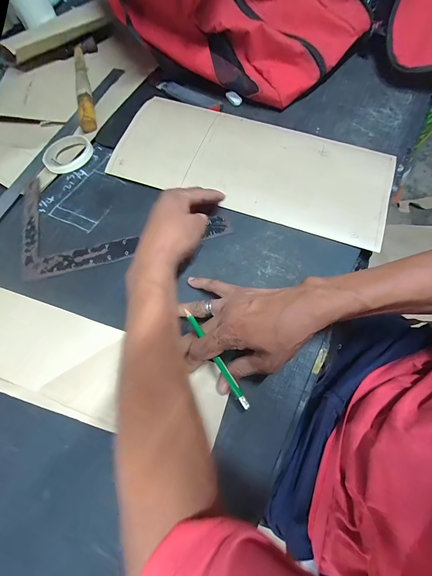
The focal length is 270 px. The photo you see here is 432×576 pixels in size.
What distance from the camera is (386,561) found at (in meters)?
0.30

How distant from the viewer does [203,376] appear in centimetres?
32.8

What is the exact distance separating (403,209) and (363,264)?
1245 mm

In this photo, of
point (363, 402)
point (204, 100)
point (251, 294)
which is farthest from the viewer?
point (204, 100)

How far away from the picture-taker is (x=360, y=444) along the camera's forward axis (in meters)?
0.37

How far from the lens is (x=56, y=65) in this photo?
603mm

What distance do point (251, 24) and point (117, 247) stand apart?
431mm

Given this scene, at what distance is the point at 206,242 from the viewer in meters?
0.40

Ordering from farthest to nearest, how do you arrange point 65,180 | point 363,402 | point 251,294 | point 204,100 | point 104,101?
1. point 104,101
2. point 204,100
3. point 65,180
4. point 363,402
5. point 251,294

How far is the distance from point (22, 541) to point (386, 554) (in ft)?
1.24

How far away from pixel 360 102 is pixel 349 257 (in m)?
0.34

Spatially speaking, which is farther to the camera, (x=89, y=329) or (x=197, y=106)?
(x=197, y=106)

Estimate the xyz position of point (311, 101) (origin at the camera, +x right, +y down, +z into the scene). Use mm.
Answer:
(176, -343, 503)

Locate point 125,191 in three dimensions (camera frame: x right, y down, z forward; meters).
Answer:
(-0.147, -0.158, 0.446)

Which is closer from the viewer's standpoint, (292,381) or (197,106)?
(292,381)

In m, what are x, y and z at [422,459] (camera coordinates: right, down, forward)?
(0.224, 0.187, 0.298)

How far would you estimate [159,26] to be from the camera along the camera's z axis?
48.7cm

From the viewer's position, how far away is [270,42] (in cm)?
47.1

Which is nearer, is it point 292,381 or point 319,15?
point 292,381

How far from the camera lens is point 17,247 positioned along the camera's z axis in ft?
1.33

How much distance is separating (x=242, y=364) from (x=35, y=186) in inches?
17.83

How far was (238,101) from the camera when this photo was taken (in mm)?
514
